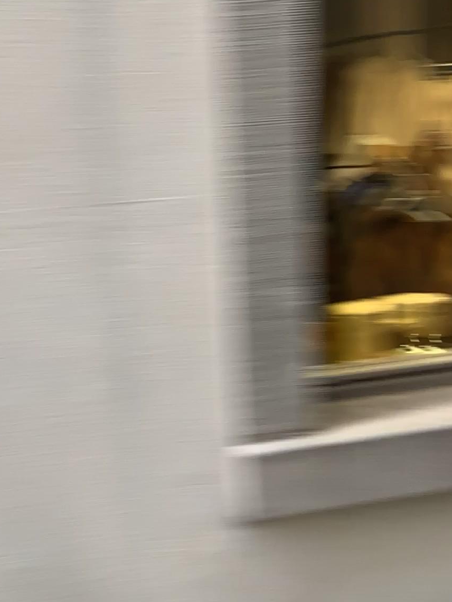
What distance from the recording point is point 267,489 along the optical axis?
162 cm

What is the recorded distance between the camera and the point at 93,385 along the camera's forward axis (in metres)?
1.49

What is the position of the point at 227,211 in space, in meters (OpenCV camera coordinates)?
(0.00, -0.16, 1.48)

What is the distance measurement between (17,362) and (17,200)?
28 centimetres

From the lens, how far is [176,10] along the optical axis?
136 cm

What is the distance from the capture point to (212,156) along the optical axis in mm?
1442

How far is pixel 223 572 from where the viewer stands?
1.68 metres

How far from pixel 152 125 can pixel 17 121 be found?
0.22m

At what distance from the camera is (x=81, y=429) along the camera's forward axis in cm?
151

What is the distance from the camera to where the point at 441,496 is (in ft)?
5.92

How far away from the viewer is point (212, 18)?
1.38 metres

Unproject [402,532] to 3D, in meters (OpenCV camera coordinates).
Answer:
(0.36, 0.47, 1.79)

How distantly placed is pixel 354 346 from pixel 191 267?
1.68 ft

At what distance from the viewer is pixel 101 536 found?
1575mm

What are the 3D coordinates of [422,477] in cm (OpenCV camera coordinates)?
(39, 35, 174)
